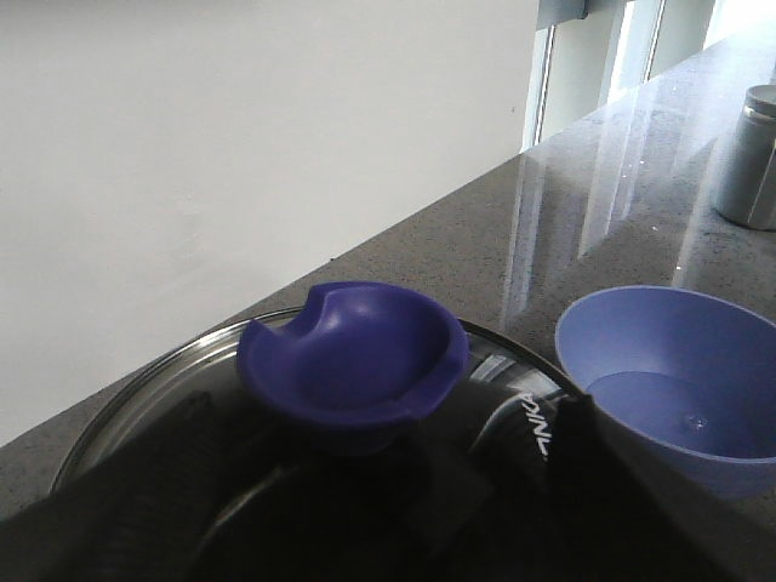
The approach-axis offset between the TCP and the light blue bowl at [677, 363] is 26 cm.
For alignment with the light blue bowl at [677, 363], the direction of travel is right.
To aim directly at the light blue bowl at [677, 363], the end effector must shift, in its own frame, down.
